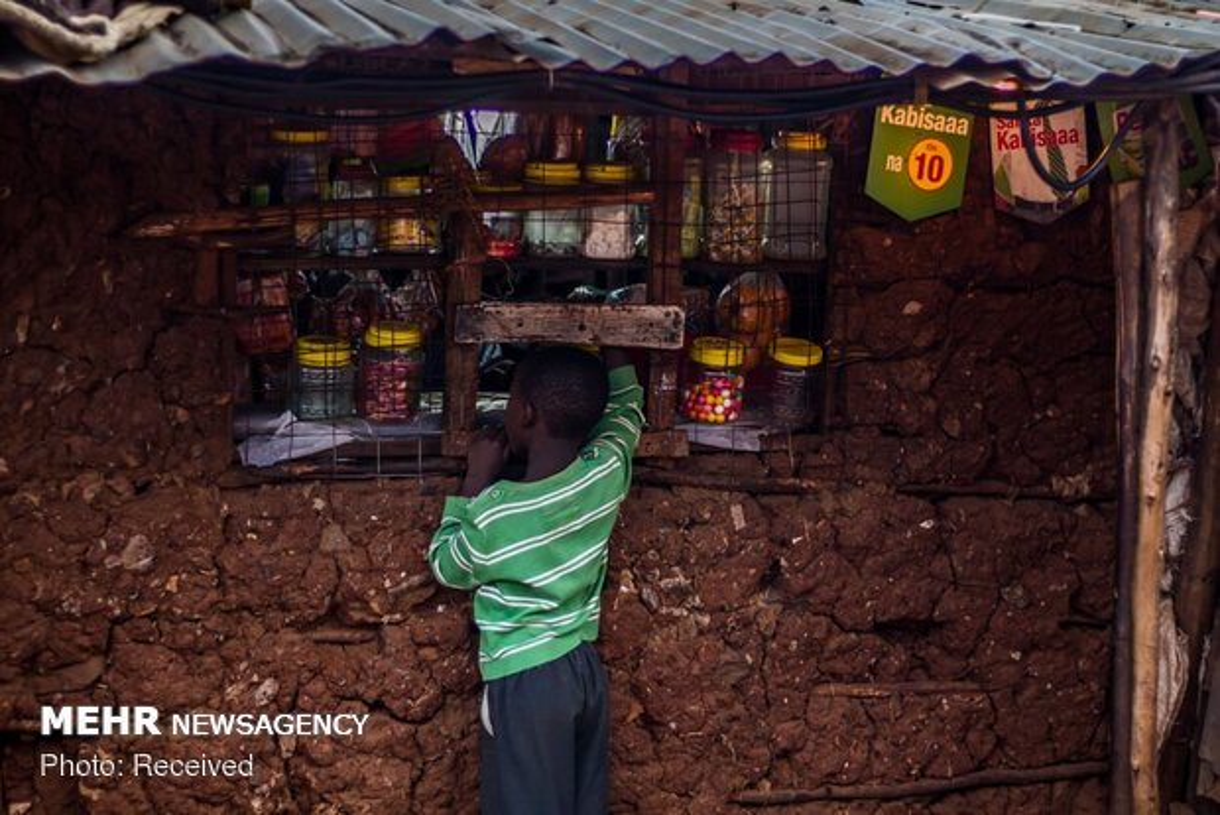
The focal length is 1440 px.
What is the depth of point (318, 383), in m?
4.535
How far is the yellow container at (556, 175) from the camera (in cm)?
446.1
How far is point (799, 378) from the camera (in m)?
4.801
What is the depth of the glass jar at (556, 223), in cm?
453.1
